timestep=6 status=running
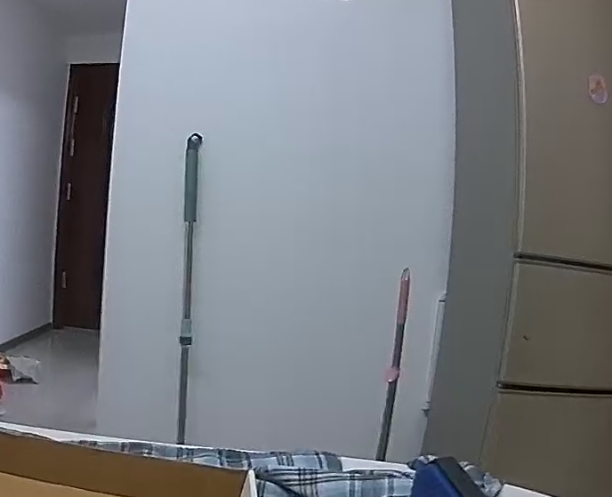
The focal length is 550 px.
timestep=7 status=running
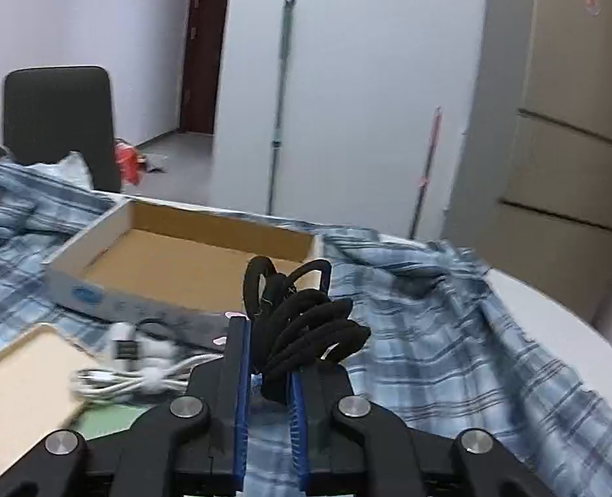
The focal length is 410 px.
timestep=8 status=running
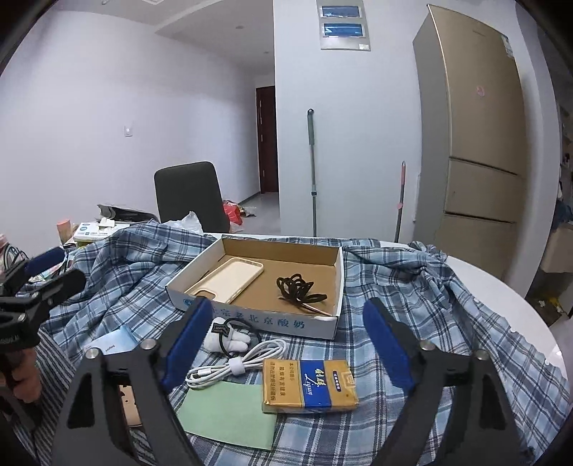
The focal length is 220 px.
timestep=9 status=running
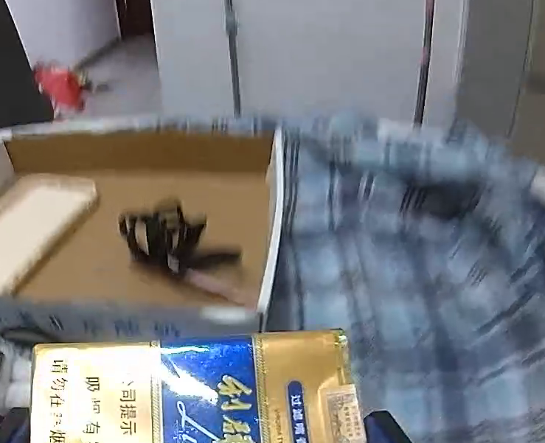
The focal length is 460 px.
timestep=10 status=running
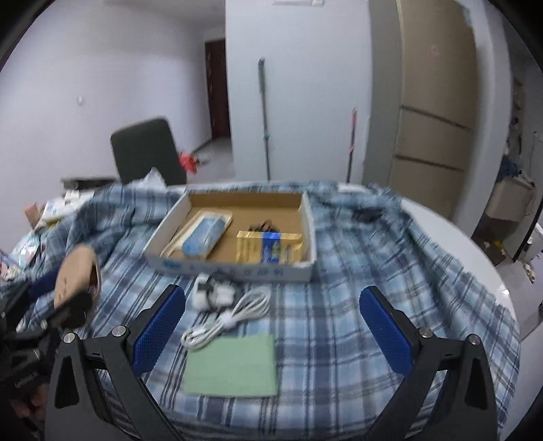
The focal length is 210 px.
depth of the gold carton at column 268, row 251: 0.27 meters
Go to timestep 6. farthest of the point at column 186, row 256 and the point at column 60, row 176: The point at column 60, row 176
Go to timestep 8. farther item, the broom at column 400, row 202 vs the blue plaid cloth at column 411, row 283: The broom
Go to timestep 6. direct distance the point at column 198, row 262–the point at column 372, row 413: 0.65 meters
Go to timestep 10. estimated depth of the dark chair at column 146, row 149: 0.92 meters
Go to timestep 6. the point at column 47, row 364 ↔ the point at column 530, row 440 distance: 2.98 meters
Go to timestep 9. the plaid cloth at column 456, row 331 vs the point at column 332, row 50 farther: The point at column 332, row 50
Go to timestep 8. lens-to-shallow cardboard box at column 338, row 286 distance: 0.29 meters
